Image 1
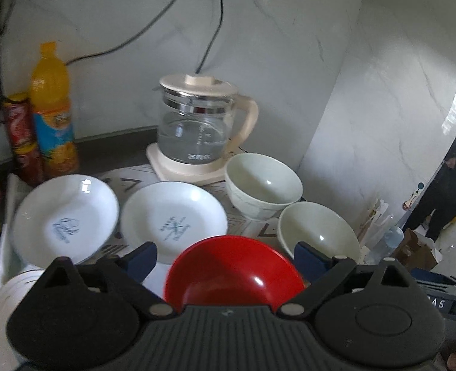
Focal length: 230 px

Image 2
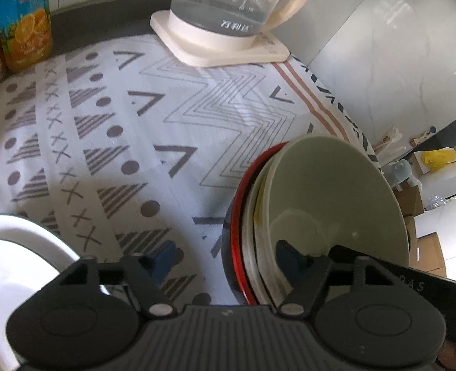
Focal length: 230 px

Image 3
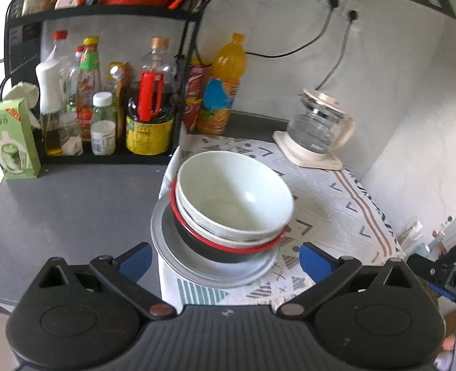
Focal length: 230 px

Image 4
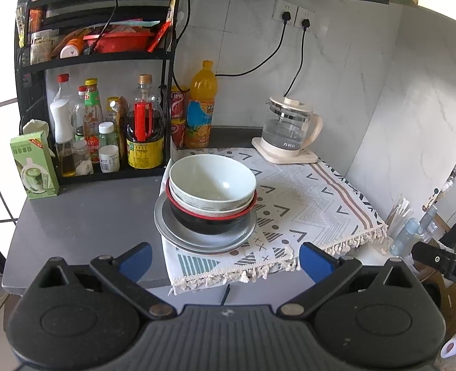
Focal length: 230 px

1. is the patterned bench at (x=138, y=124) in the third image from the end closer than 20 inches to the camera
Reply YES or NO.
YES
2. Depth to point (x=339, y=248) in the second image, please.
Maybe 7.6 inches.
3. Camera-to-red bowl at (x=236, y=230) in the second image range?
That's 5.1 inches.
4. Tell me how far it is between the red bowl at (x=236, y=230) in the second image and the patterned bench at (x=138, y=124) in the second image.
approx 6.6 inches
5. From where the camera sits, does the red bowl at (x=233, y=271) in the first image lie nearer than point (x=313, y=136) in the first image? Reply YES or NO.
YES
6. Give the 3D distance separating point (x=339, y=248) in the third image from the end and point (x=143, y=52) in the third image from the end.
Roughly 13.7 inches in a straight line.
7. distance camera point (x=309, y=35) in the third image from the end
Maybe 27.2 inches.
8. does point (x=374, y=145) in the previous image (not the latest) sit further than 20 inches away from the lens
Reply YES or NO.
YES
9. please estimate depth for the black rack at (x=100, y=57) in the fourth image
15.0 inches or so.
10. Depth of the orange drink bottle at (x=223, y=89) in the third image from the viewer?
Around 20.7 inches.
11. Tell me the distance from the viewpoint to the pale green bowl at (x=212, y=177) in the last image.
About 18.4 inches from the camera.
